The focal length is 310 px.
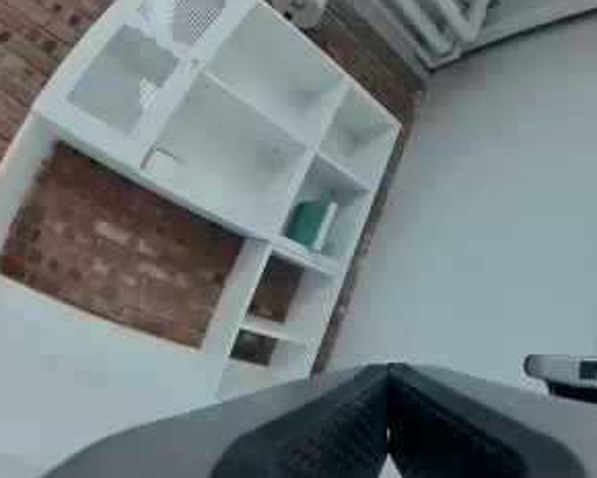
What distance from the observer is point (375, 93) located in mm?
1510

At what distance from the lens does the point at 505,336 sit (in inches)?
31.41

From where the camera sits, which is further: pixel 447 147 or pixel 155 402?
pixel 447 147

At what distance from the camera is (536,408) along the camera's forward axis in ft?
0.20

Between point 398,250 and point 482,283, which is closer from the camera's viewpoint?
point 482,283

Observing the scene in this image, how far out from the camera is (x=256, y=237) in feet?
3.26

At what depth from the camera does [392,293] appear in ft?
4.17

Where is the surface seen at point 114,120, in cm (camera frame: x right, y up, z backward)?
(-46.2, 27.7, -72.3)

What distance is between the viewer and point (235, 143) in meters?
1.11

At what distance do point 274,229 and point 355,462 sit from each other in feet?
2.86

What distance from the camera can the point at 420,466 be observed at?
0.09 metres

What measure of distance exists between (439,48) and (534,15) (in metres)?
0.55

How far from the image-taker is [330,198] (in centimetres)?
129.5

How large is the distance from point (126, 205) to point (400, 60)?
62.27 inches

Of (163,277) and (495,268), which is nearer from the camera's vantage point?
(495,268)

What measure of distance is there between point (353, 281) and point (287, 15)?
1210mm

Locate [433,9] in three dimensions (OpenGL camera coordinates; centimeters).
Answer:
(67.4, 128.0, -134.7)

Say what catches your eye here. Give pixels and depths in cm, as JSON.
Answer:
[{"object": "book", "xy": [313, 225], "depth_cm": 100.7}]
